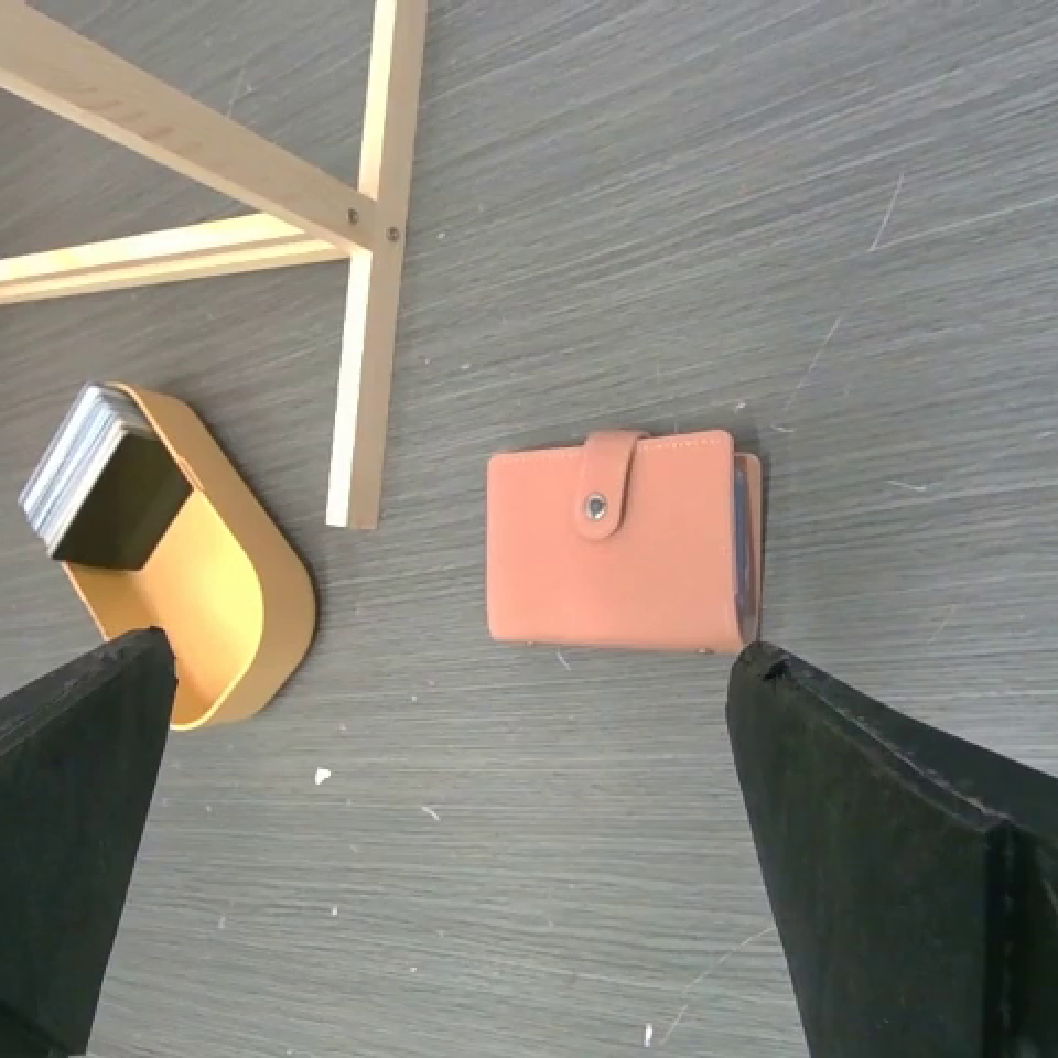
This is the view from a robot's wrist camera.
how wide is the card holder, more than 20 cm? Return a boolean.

False

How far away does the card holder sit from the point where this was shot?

Around 35.5 cm

